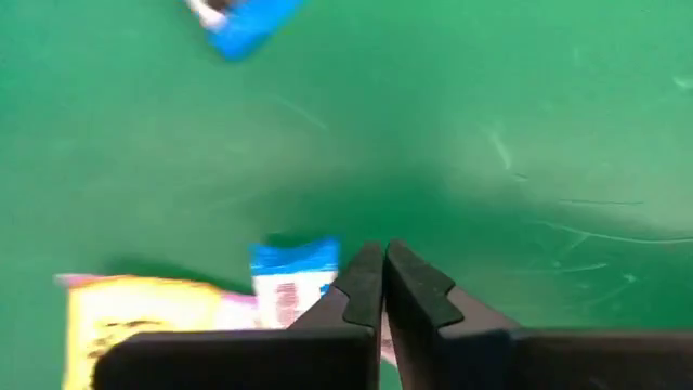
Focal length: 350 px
**Estimate depth: the white-blue packet at (286, 287). Give it in cm.**
roughly 12.9 centimeters

**depth from camera for point (197, 184)
Give it in cm.**
roughly 13.5 centimeters

**Find the depth of point (196, 99). Give it in cm.**
roughly 13.1 centimeters

**What distance is point (33, 107) from the camera at? Give it in cm.**
roughly 13.8 centimeters

**What's the camera depth reading for point (393, 120)? Give it in cm.**
roughly 12.5 centimeters

